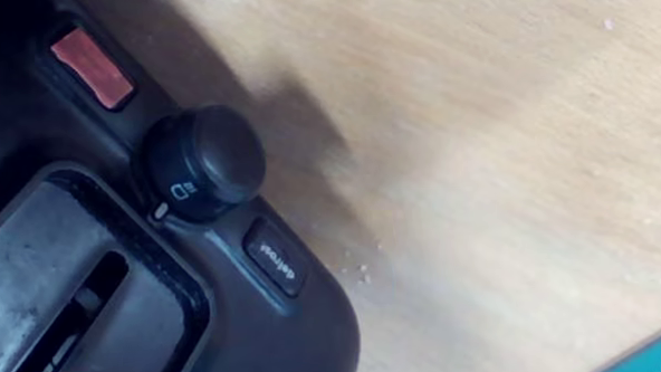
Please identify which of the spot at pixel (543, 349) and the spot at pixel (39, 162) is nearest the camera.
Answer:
the spot at pixel (39, 162)
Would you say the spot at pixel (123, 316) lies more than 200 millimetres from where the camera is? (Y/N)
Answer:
Y
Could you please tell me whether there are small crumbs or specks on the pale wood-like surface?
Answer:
Yes, there are a few small pale specks on the surface.
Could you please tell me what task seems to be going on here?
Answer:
The camera is viewing a dark appliance's controls up close, but no clear task can be made out.
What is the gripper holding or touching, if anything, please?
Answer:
Nothing that can be seen
